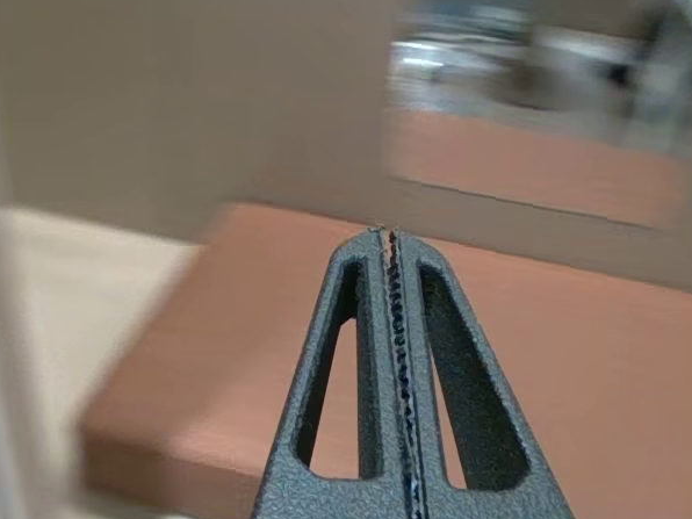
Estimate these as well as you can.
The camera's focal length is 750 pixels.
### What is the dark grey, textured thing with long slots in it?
The gripper's closed fingers

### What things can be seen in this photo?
Gripper fingers, a flat orange-brown surface, a beige wall or panel, a shiny reflective or glass area, pale floor

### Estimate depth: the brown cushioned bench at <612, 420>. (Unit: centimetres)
71.3 cm

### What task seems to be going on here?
Unclear; the closed gripper is over or near a flat surface, with no object visibly held

